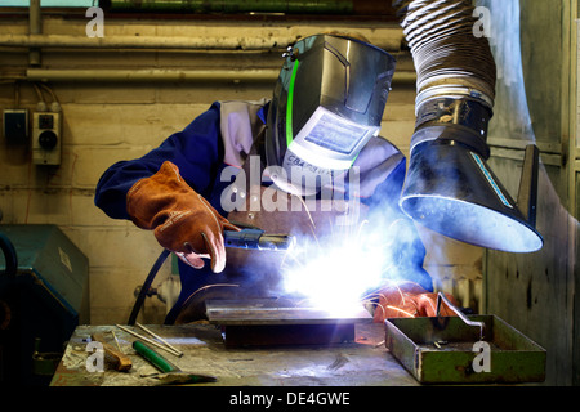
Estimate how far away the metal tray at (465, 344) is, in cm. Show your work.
Edge pixels: (387, 350), (544, 348)
Physical span across the line of sight ≈ 33.7 cm
Span in pixels = sqrt((544 - 387)^2 + (350 - 348)^2) = 157 px
Focal length ≈ 610 px
Distance from the camera = focal length * physical span / span in pixels = 610 * 33.7 / 157 = 130.9 cm
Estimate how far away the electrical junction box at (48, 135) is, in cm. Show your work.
Edge pixels: (46, 111), (46, 165)
Physical span across the line of sight ≈ 27.2 cm
Span in pixels = 165 - 111 = 54 px
Distance from the camera = focal length * physical span / span in pixels = 610 * 27.2 / 54 = 307.3 cm
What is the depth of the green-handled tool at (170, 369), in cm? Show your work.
Edge pixels: (132, 342), (214, 382)
Physical span across the line of sight ≈ 19.7 cm
Span in pixels = sqrt((214 - 132)^2 + (382 - 342)^2) = 91 px
Distance from the camera = focal length * physical span / span in pixels = 610 * 19.7 / 91 = 132.1 cm
